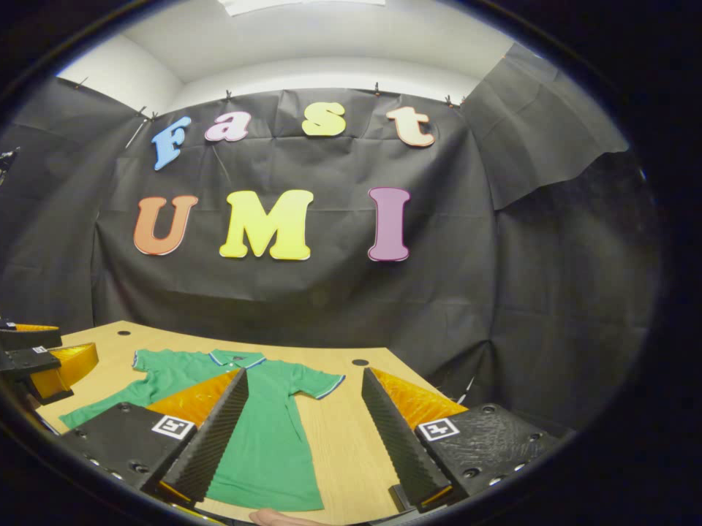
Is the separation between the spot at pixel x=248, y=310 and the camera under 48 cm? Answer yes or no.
no

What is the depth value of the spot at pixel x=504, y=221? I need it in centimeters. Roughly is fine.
58 cm

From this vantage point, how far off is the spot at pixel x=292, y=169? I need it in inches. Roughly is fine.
25 in

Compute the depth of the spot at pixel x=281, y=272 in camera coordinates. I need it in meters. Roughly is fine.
0.63 m

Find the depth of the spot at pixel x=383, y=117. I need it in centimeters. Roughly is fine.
64 cm

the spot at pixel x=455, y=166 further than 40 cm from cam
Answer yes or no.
yes

